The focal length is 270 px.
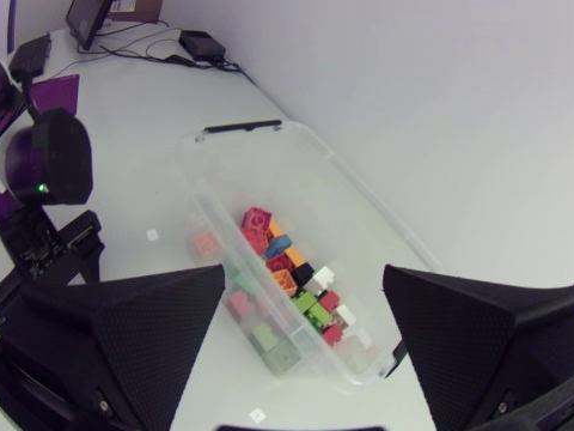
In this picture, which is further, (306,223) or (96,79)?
(96,79)

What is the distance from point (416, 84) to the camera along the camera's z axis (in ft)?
1.52

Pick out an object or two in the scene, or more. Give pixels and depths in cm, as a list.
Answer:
- container (354, 198): 31.4 cm
- dark lid handle (244, 126): 30.1 cm

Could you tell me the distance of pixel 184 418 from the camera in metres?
0.23

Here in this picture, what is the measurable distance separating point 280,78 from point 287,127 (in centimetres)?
50.7

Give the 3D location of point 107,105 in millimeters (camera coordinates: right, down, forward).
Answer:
(-434, -250, 505)

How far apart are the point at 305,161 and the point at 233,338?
0.824ft

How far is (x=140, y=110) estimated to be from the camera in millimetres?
537

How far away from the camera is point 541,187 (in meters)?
0.32

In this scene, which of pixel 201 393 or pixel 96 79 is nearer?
pixel 201 393

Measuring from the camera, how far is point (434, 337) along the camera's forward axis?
6.2 centimetres

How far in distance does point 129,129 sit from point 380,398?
663 millimetres

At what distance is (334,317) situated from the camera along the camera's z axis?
35.7 centimetres

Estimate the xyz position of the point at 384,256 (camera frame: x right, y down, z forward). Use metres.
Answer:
(0.111, 0.048, 0.295)

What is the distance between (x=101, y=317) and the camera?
4.0cm

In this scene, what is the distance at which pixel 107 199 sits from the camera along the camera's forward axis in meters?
0.37

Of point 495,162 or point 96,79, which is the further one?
point 96,79

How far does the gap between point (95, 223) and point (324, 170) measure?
279mm
